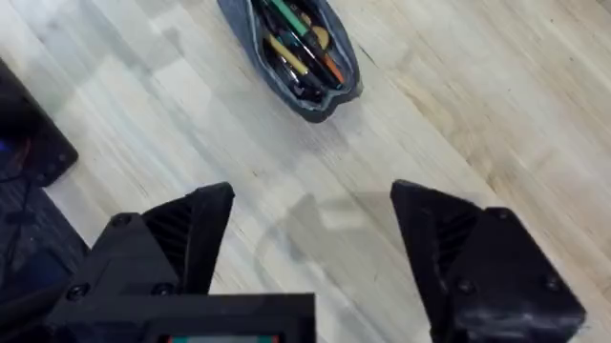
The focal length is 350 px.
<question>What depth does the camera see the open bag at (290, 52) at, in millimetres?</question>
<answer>412</answer>
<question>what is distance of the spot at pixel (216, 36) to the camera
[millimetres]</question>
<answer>464</answer>
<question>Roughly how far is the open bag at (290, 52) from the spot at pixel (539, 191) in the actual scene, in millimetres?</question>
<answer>343</answer>
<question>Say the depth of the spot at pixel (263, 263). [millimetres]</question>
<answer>451</answer>
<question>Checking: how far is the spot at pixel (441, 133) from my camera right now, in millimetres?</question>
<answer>435</answer>
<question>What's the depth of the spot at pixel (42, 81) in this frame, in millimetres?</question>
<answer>484</answer>
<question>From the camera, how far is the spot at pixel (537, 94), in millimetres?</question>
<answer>426</answer>
